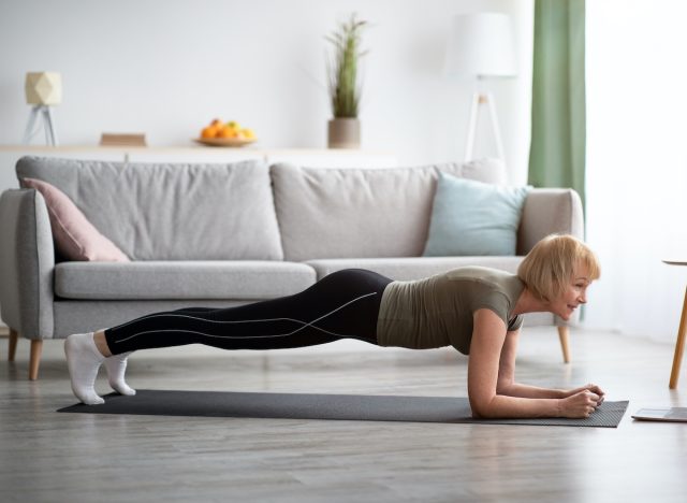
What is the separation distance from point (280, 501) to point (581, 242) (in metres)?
1.29

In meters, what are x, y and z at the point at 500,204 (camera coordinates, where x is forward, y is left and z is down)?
(5.06, -0.71, -0.21)

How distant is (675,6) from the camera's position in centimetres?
530

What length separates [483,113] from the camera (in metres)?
7.05

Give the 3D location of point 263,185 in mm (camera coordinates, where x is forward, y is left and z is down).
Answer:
(5188, 372, -307)

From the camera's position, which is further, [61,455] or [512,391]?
[512,391]

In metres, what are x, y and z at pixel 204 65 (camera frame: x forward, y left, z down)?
(6.63, 0.83, -1.11)

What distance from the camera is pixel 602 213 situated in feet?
19.5

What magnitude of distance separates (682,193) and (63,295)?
2906mm

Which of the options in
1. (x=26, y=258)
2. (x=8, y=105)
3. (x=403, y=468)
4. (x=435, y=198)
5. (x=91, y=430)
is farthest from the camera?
(x=8, y=105)

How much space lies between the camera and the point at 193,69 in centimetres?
662

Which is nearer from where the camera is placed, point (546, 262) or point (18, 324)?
point (546, 262)

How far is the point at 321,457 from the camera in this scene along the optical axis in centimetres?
285

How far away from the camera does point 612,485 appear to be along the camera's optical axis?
2.57 metres

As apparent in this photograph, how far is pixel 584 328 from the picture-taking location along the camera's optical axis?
5996mm

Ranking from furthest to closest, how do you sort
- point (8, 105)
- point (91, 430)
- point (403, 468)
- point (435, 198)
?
point (8, 105), point (435, 198), point (91, 430), point (403, 468)

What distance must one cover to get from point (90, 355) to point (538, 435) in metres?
1.40

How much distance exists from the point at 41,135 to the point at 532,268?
156 inches

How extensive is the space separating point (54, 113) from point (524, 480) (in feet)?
14.9

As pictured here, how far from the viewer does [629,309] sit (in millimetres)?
5703

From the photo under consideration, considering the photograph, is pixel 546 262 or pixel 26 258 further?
pixel 26 258

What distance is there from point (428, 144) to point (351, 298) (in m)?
3.85

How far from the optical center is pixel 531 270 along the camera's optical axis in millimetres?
3205
